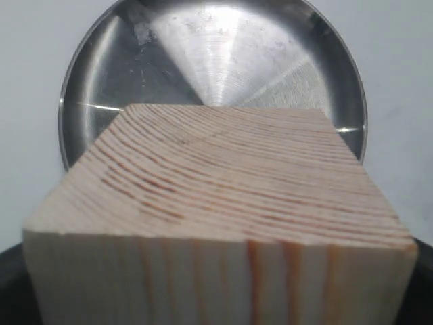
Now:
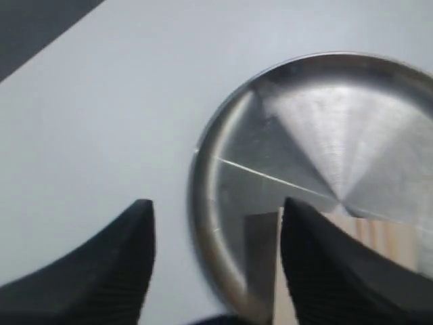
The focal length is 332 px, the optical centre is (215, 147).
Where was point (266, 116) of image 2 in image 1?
[140, 42]
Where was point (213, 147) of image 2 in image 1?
[84, 81]
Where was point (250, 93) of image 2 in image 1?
[117, 19]
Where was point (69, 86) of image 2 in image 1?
out of view
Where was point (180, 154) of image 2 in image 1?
[49, 92]
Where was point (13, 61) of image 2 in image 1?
out of view
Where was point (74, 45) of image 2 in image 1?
out of view
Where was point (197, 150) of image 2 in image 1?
[65, 85]
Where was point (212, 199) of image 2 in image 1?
[91, 136]
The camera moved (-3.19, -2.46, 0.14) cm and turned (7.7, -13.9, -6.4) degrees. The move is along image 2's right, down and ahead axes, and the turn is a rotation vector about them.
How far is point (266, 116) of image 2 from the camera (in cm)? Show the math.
In image 1: (140, 42)
Lens distortion: small
Corrected for the turn = (140, 42) rotated by (-7.7, 13.9, 6.4) degrees = (232, 88)
Disparity in x = 232 - 266 = -34 px
Pixels from centre = 232 - 215 = 17 px
Depth = (focal length * move right - pixels from centre * move ahead) / disparity = (332 * (-3.19) - 17 * 0.14) / (-34) = (-1059.08 - 2.38) / (-34) = -1061.46 / (-34) = 31.2 cm
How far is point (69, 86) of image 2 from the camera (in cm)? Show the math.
In image 1: out of view, so can't triangulate
Depth by eye ~ 35.7 cm
